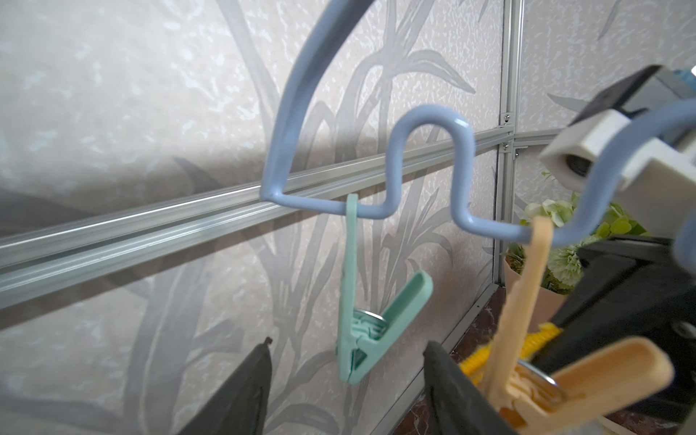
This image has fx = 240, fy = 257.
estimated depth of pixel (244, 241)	9 in.
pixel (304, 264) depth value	11 in.
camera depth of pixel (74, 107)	6 in.
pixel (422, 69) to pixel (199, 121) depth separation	8 in.
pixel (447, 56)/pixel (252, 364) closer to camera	Pixel (252, 364).
